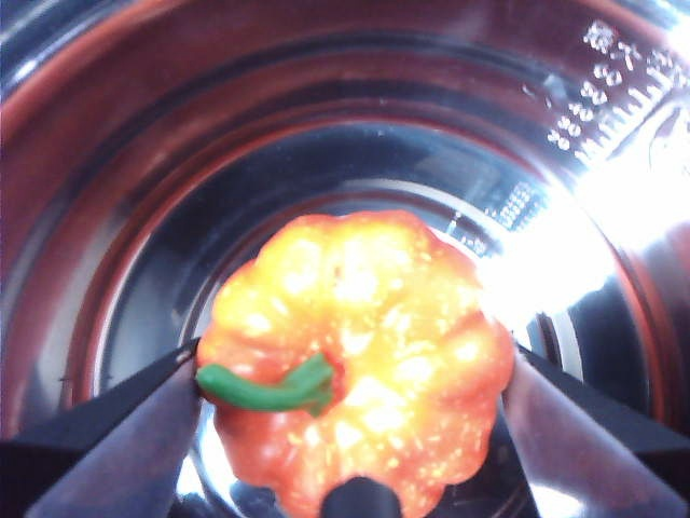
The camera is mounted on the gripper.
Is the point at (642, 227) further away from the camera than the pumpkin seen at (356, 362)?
Yes
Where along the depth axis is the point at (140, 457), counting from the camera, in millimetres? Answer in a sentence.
The camera sees the point at (140, 457) at a depth of 96 millimetres.
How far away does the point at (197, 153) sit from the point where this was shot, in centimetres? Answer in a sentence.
The camera is separated from the point at (197, 153) by 16 centimetres.
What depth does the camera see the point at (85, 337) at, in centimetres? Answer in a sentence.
In this image, the depth of the point at (85, 337) is roughly 16 centimetres.
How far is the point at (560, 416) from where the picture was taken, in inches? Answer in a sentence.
The depth of the point at (560, 416) is 4 inches.
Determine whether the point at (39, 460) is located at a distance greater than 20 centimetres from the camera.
No
